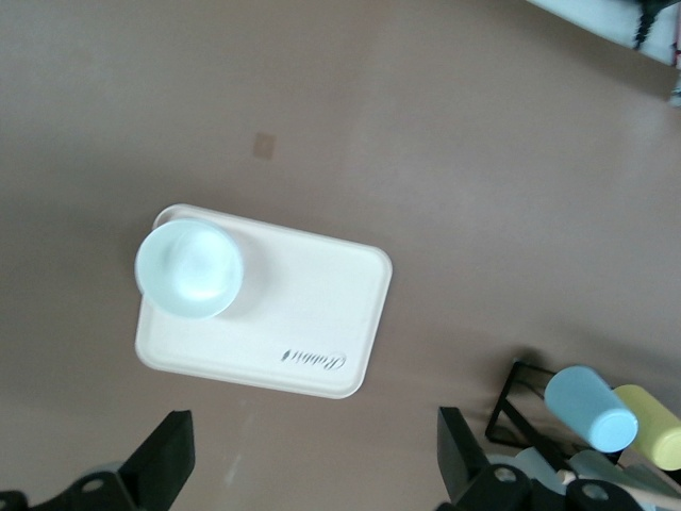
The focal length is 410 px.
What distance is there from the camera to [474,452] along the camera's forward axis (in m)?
0.12

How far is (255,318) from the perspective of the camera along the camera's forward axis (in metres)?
0.55

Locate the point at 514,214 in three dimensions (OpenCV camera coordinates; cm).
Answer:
(23.4, -6.2, 56.3)

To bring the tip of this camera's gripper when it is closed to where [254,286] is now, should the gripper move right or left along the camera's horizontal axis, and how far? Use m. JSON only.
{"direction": "left", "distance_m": 0.107}

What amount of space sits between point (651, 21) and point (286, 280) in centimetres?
57.2

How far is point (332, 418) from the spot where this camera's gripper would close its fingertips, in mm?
466

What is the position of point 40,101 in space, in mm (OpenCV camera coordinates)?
(-351, -184, 474)

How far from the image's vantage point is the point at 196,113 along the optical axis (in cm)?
49.4

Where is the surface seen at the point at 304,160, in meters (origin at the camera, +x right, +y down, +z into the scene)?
(-0.049, -0.125, 0.519)

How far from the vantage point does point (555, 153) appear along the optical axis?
1.806 feet

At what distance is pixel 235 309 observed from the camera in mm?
548

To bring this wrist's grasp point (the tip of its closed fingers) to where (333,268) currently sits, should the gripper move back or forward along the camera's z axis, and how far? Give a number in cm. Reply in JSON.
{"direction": "forward", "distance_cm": 38.6}

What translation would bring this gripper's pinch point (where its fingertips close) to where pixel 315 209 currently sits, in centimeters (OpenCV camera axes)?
(-2.6, -12.8, 36.8)

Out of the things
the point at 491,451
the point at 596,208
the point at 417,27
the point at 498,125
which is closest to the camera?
the point at 417,27

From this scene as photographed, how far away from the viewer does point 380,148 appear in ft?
1.72

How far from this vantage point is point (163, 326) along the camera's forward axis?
54.2 centimetres

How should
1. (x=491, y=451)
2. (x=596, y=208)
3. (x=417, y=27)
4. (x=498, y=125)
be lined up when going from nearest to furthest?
1. (x=417, y=27)
2. (x=498, y=125)
3. (x=596, y=208)
4. (x=491, y=451)

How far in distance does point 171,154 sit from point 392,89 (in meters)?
0.28

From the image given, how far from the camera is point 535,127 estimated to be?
1.772ft

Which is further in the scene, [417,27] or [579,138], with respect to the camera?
[579,138]

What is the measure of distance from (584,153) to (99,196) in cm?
63.2

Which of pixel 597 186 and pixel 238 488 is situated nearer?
pixel 597 186

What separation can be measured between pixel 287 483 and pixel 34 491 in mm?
350

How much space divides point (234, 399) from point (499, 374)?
0.39 metres

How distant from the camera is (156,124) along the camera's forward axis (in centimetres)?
49.2

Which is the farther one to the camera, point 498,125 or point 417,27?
point 498,125

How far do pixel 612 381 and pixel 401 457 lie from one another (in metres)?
0.35
